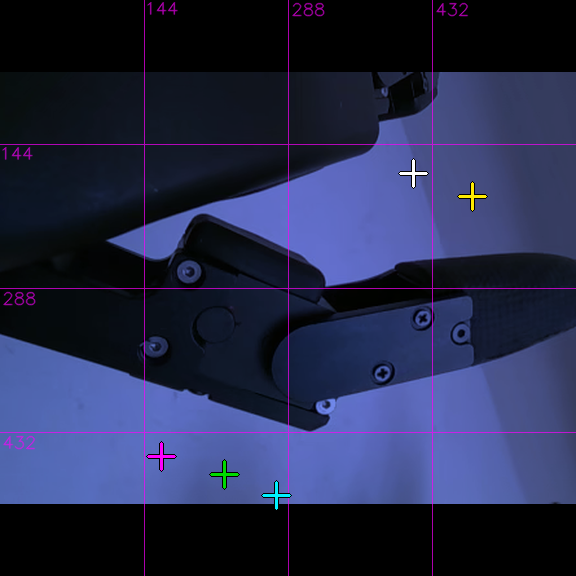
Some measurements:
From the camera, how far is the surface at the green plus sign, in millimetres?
That's 207 mm.
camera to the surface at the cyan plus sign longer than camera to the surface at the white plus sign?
No.
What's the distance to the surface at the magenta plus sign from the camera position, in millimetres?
Close to 185 mm.
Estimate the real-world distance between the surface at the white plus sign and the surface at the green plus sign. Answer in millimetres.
Somewhere around 327 mm.
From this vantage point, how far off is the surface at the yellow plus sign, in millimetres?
440 mm from the camera.
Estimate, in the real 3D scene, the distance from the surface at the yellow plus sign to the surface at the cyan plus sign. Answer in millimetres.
Best guess: 321 mm.
